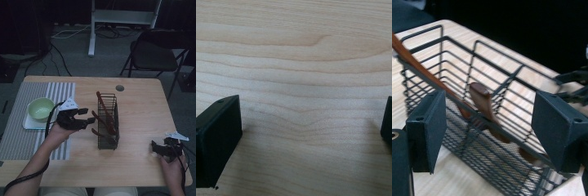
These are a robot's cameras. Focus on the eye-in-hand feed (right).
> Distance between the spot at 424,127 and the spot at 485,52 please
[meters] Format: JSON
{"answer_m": 0.448}
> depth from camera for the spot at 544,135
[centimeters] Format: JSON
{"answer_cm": 9.7}
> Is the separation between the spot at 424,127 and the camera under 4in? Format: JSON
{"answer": true}
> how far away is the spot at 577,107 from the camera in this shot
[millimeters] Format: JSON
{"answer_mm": 411}
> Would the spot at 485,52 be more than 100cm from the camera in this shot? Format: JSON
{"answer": false}
